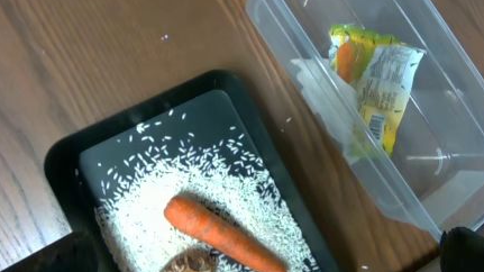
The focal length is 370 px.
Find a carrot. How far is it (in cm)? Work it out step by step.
Position in the image: (189, 215)
Opposite edges: (168, 205), (285, 269)
Apparent span = √((285 − 168)² + (269 − 205)²) = 133 px
True span ≈ 13.1 cm
Depth = focal length × true span / apparent span = 370 × 13.1 / 133 = 36.4 cm
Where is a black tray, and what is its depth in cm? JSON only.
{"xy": [79, 202], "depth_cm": 33.3}
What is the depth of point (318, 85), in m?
0.363
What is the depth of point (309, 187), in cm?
39.2
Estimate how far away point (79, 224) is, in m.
0.318
